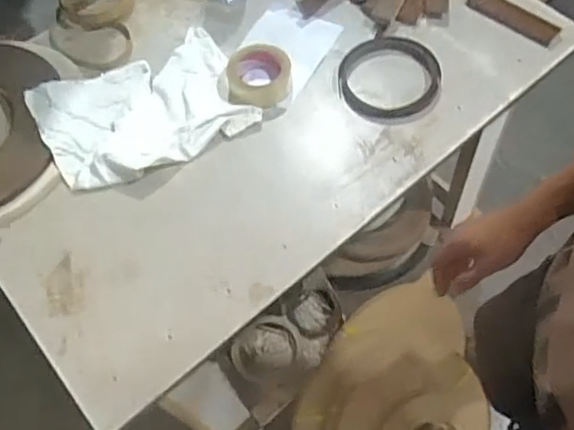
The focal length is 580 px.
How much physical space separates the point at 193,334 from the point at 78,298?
17.2 centimetres

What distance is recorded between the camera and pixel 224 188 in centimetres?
90.3

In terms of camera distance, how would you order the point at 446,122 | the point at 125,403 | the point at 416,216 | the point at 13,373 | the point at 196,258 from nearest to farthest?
the point at 125,403, the point at 196,258, the point at 446,122, the point at 416,216, the point at 13,373

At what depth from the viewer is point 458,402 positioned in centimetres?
139.0

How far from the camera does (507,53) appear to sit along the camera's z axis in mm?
985

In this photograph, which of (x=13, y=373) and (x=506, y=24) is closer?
(x=506, y=24)

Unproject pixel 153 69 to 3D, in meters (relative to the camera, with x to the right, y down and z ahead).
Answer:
(-0.230, -0.253, 1.020)

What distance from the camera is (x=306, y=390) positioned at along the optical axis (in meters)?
1.317

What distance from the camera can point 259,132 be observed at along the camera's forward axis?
942mm

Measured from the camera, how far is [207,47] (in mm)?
1051

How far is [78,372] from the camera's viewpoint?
0.786 m

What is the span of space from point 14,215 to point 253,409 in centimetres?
70.7

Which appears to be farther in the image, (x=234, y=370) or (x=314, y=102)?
(x=234, y=370)

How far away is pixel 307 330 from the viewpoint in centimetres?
140.2

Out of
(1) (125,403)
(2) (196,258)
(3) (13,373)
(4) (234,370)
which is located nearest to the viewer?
(1) (125,403)

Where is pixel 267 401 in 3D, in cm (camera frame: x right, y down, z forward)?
(-4.6, 43.4, 135.4)

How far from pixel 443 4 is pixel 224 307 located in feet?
2.240

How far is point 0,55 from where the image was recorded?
1.031 meters

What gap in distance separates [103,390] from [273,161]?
409 millimetres

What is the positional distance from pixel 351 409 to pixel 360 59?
79.0 cm

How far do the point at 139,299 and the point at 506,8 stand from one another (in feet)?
2.668

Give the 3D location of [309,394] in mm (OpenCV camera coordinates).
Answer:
(53, 408, 1316)
